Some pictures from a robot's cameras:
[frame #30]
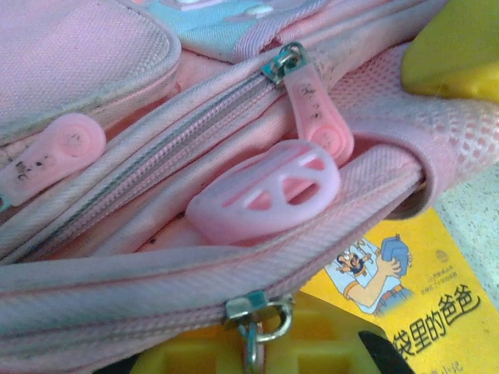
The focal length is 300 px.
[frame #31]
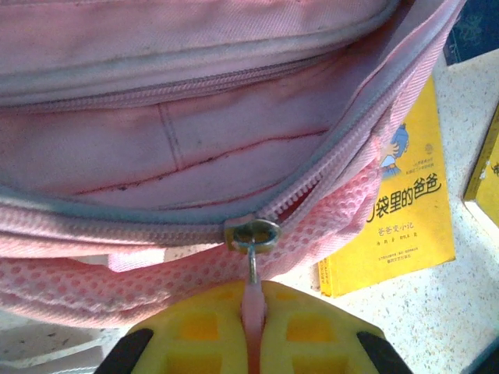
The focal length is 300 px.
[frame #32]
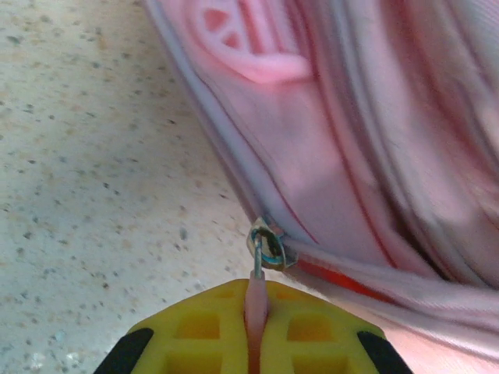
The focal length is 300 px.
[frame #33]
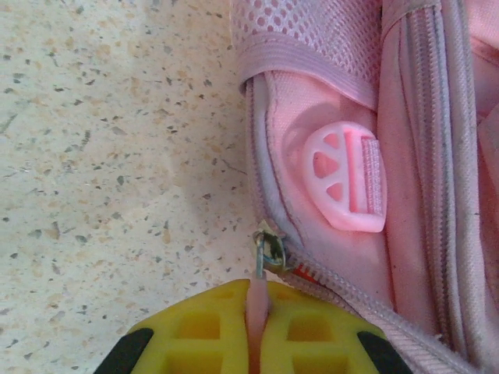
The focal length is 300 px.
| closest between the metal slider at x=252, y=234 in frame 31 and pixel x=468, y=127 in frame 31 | metal slider at x=252, y=234 in frame 31 |
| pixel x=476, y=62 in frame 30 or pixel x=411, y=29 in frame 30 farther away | pixel x=411, y=29 in frame 30 |
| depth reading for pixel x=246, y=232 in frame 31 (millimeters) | 81 |
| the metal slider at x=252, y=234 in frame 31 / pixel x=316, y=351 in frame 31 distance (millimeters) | 32 |
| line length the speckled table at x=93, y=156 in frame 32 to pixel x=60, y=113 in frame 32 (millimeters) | 22 |
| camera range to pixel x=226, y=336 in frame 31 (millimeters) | 61 |
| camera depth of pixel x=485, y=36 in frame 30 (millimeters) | 75 |
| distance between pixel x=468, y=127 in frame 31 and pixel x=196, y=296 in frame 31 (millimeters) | 374 |
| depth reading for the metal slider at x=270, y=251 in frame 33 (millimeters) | 81 |
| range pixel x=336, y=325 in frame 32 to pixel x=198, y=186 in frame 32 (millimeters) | 97 |
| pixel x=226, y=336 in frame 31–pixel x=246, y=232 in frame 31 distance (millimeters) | 27 |
